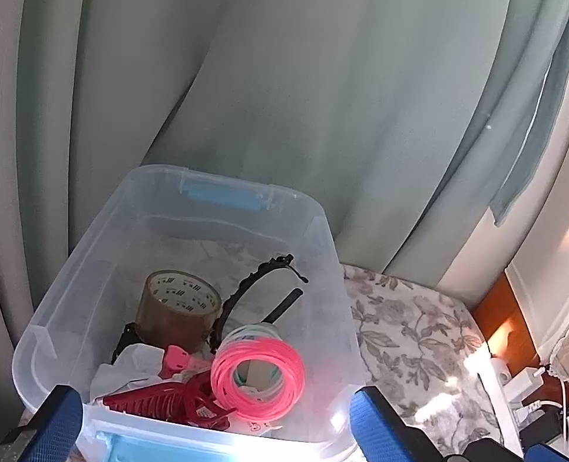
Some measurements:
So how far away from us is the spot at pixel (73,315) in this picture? 214 mm.
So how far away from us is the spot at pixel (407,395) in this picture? 413 mm.
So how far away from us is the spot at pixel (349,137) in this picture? 461 mm.
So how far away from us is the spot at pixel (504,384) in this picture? 439 mm.
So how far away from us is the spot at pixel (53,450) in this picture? 70 mm.
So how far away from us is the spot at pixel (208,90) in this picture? 407 mm.
